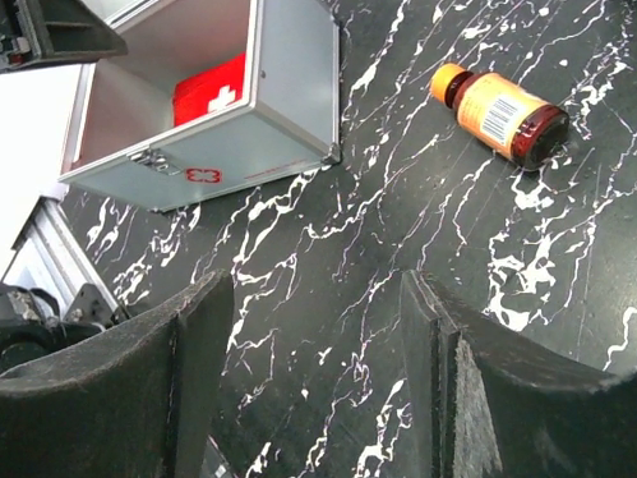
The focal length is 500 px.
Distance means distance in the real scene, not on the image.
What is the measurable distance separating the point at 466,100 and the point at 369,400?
224mm

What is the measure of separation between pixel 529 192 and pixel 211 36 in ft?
1.158

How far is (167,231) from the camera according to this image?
563 mm

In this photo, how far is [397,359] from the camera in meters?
0.365

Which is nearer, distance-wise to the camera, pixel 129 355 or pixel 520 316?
pixel 129 355

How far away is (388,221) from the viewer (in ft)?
1.303

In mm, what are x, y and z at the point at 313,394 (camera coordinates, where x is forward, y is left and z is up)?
(401, 4, -122)

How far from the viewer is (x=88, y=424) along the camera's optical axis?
0.204 ft

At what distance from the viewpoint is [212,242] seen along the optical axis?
515mm

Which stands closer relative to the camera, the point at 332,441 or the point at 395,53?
the point at 332,441

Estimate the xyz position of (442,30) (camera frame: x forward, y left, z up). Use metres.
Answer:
(0.410, -0.104, 0.175)

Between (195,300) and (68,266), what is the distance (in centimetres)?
63.7

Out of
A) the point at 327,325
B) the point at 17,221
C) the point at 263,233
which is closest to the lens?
the point at 327,325

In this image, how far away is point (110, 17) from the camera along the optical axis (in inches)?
19.85

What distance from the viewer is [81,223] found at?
0.682 m

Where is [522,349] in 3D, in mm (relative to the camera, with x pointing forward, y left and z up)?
(84, -35, -19)

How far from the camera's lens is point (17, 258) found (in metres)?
0.768

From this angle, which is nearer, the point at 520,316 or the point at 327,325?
the point at 520,316

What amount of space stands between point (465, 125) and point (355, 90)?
0.453 ft

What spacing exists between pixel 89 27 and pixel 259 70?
0.144m

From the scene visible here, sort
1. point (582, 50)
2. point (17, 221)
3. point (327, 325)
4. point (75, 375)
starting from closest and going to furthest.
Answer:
1. point (75, 375)
2. point (582, 50)
3. point (327, 325)
4. point (17, 221)

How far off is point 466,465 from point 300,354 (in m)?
0.344

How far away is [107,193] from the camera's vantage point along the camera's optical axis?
1.700ft
